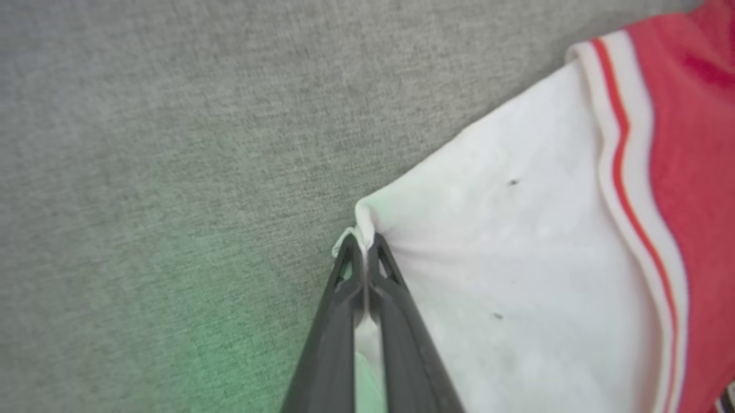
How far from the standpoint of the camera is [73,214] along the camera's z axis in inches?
3.19

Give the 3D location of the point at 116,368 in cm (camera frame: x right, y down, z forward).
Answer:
(-8.1, 5.5, 8.7)

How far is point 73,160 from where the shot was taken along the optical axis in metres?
0.08

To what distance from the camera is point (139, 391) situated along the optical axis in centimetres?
8.9

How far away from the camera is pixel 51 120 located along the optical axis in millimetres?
77

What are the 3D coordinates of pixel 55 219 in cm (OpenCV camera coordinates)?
(-9.3, 0.6, 8.0)

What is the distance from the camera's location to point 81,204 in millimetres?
81

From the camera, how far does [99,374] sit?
86 millimetres

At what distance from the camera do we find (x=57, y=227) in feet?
0.26

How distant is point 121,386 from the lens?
0.288 feet

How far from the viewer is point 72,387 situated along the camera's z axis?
0.08 metres

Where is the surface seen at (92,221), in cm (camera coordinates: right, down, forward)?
(-8.3, 0.7, 8.2)
